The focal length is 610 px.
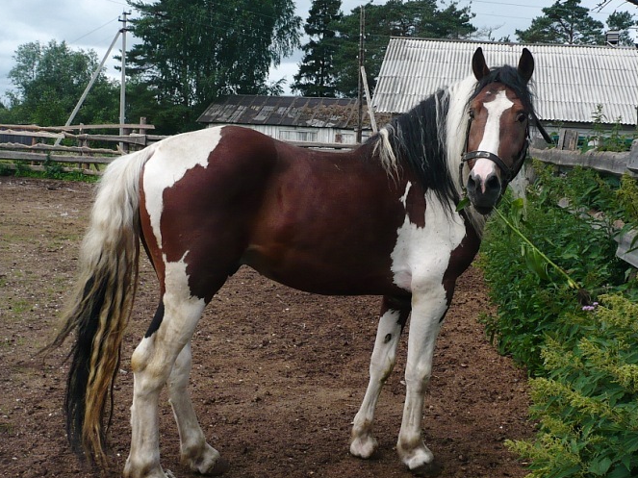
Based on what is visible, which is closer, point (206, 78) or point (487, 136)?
point (487, 136)

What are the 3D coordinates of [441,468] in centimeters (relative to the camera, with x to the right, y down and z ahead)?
(67, 127, 333)

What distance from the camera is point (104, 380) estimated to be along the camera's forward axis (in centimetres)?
306

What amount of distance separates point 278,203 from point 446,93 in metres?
1.09

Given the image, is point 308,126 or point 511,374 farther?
point 308,126

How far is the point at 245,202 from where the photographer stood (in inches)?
118

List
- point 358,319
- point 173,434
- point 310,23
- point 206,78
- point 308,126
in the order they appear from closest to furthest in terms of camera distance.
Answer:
point 173,434 → point 358,319 → point 308,126 → point 206,78 → point 310,23

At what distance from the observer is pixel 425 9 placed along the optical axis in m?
47.3

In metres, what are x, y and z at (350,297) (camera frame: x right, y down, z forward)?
(0.38, 0.71, 7.30)

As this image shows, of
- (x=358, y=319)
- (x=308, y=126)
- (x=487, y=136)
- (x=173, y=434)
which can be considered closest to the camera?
(x=487, y=136)

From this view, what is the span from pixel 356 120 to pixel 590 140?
27.2 m

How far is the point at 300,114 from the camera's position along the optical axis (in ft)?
114

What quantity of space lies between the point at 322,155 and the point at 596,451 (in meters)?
1.85

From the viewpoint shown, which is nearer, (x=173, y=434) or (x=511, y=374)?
(x=173, y=434)

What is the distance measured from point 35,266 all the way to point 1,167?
11509 mm

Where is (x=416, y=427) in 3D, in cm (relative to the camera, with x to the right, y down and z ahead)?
(53, 103, 331)

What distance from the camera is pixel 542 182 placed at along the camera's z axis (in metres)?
5.59

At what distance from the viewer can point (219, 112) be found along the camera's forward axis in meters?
37.0

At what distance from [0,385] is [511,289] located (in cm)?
389

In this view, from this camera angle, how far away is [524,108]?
9.76ft

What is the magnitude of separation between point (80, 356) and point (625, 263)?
3.25m

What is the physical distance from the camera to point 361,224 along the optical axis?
309cm

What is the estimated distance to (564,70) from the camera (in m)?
23.1
